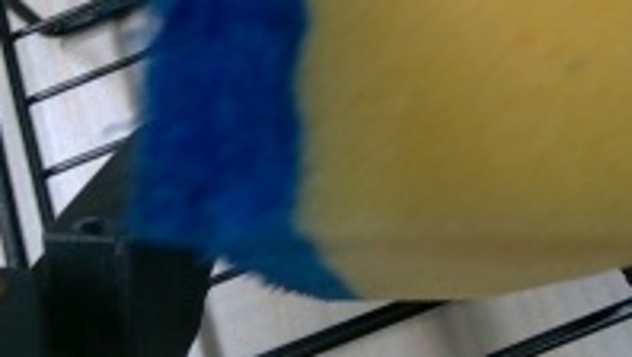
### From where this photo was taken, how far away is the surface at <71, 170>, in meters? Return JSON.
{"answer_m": 0.191}

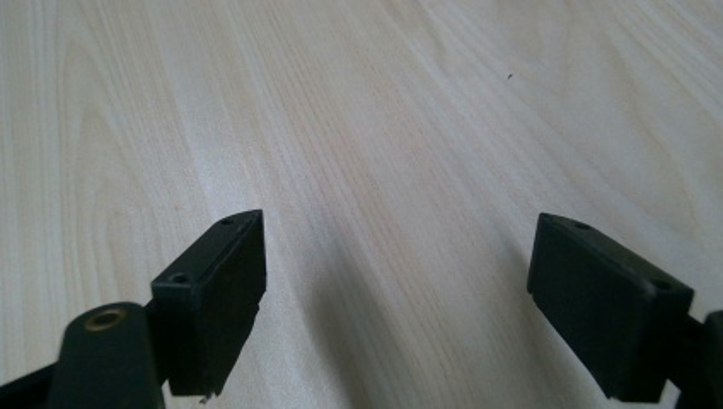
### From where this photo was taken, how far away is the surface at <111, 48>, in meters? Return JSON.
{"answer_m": 0.167}

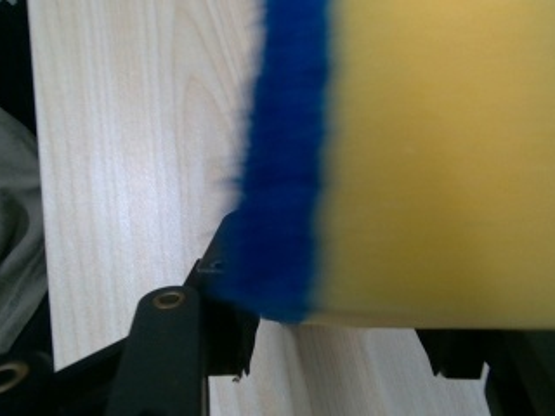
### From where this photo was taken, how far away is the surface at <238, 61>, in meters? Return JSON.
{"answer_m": 0.169}

